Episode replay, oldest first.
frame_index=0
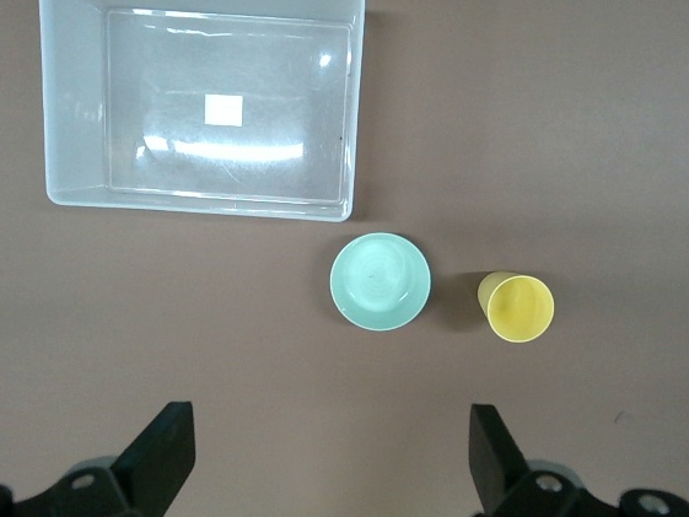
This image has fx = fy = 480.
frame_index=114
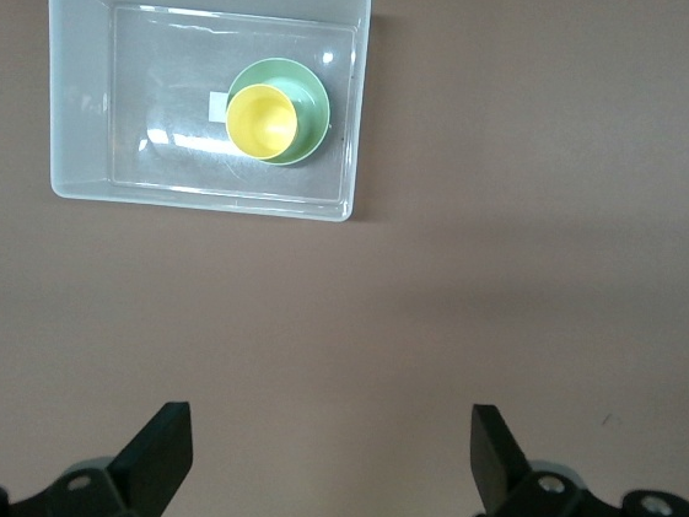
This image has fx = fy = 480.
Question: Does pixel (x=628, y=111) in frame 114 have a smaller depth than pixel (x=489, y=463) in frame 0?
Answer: no

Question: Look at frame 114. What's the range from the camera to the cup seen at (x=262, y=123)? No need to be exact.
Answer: approximately 20 inches

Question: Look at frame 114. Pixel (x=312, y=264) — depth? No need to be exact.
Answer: approximately 24 inches

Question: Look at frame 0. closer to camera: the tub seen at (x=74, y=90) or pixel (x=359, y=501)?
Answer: the tub seen at (x=74, y=90)

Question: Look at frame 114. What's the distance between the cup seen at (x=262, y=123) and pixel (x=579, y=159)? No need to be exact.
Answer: approximately 16 inches

